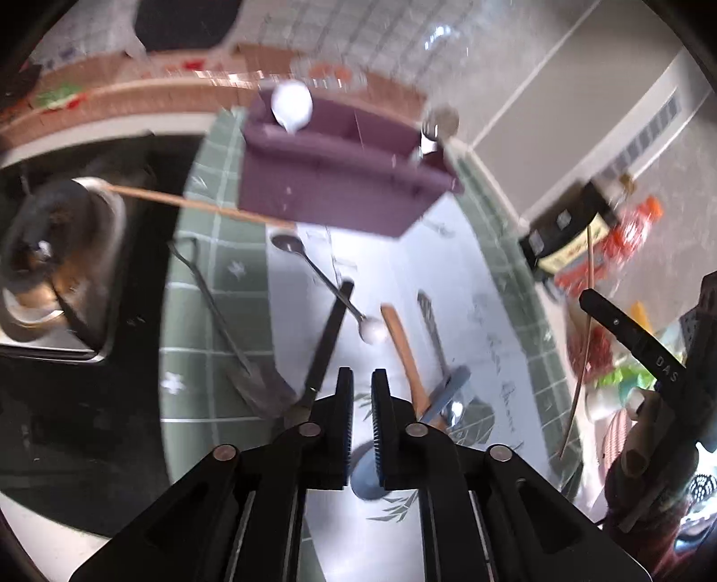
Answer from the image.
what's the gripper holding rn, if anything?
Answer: It doesn't appear to be holding anything; the jaws are open above the utensils.
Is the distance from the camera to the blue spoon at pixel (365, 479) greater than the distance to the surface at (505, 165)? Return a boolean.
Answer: False
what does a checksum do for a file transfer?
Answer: It lets you check whether the data got corrupted or changed along the way.
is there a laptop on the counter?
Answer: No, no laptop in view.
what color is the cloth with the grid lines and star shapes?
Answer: Green with white lines
